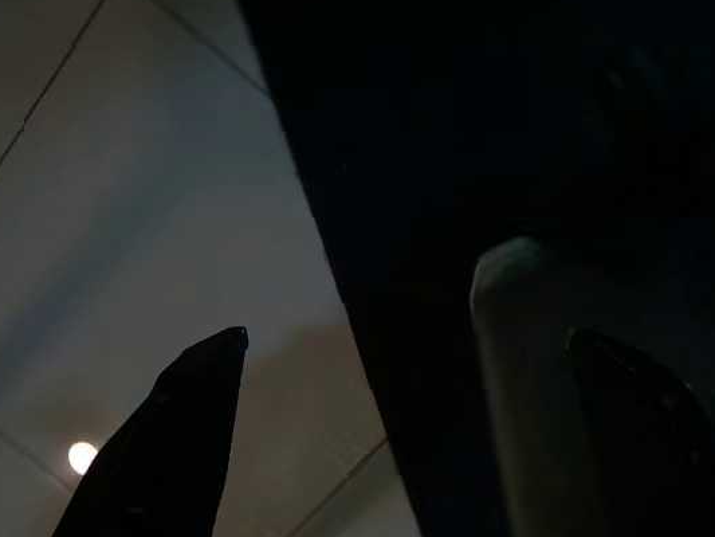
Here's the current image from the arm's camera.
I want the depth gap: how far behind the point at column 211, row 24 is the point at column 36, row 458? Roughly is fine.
Approximately 11cm

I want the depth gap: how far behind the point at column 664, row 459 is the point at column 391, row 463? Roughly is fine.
Approximately 57cm

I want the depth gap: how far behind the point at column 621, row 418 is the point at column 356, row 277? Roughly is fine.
Approximately 55cm

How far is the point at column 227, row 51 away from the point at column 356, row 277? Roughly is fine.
Approximately 32cm

